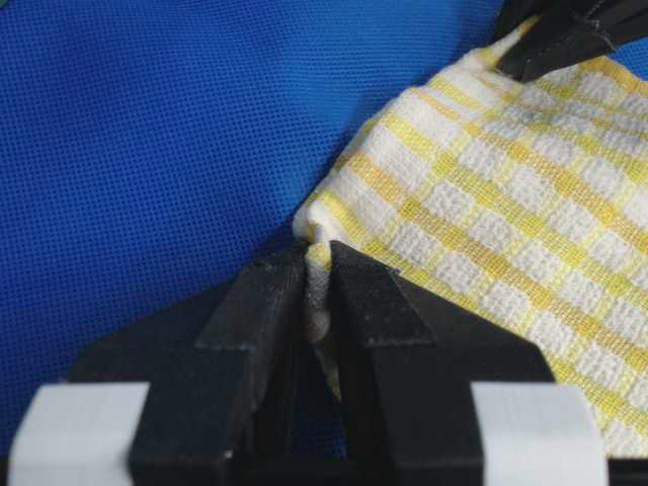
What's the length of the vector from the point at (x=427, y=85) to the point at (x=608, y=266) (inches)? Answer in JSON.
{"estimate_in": 2.6}
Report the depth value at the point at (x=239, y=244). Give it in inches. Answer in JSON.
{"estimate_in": 6.4}
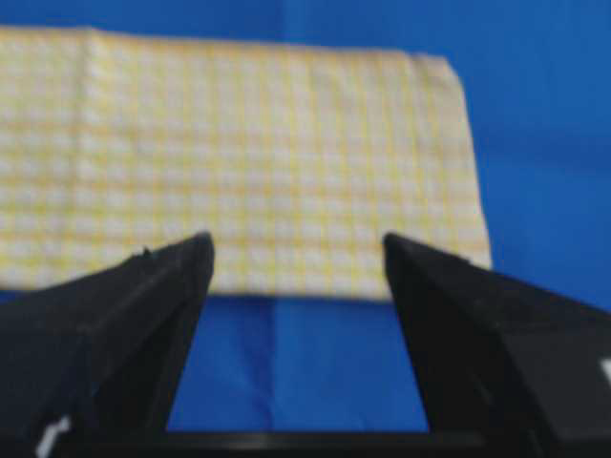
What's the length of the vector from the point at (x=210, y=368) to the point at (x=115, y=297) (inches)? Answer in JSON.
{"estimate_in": 7.0}
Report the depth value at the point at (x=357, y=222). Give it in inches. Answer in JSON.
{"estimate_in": 12.0}
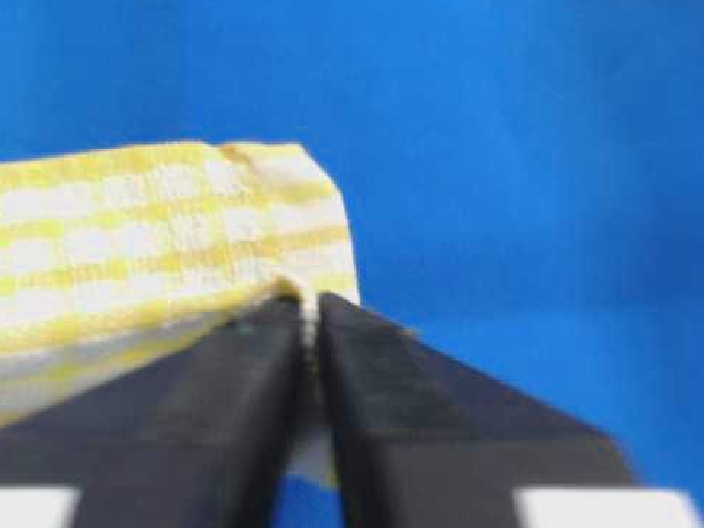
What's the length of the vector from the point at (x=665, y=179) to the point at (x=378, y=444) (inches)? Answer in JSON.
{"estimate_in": 8.2}
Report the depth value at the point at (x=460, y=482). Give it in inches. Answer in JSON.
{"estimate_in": 3.5}
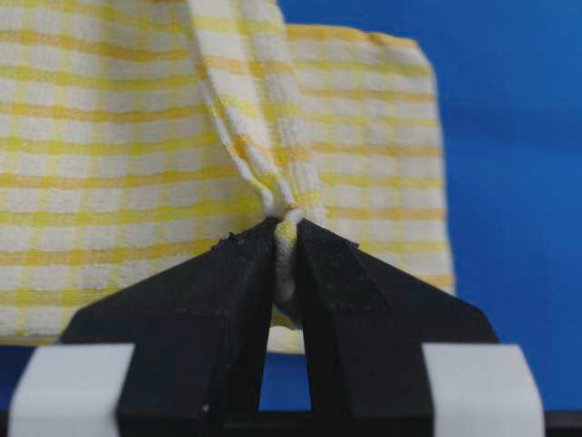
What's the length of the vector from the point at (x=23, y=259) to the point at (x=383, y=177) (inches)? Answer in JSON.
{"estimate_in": 5.2}
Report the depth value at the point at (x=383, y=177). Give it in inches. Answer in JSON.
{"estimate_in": 8.8}
